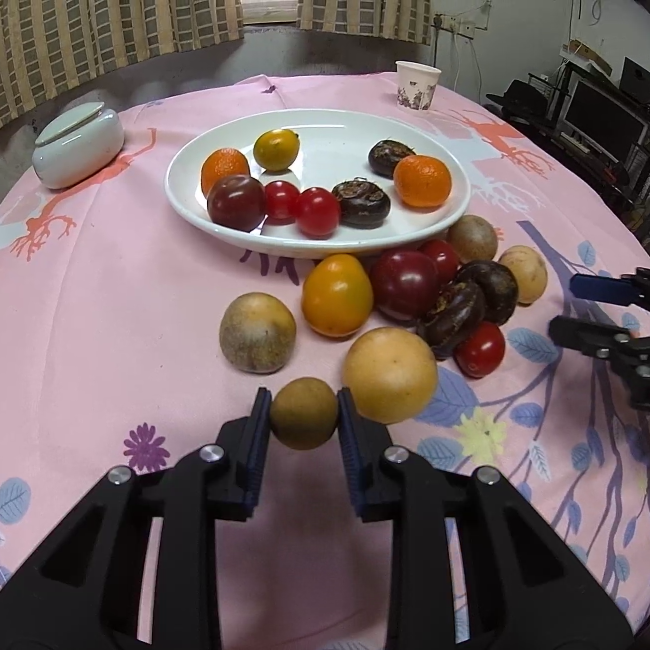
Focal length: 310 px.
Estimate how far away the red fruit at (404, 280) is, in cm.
16.4
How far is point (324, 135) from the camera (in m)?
0.30
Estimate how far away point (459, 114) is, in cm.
39.9
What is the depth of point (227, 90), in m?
0.44
